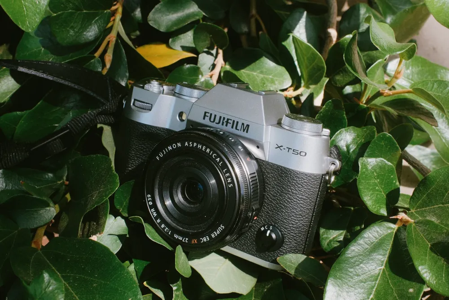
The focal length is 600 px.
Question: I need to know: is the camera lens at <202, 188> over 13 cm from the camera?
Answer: yes

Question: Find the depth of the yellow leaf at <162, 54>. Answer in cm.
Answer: I'd estimate 36.5 cm.

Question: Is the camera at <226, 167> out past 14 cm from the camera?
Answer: yes

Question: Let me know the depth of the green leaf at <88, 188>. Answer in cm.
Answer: 30.8 cm or so.

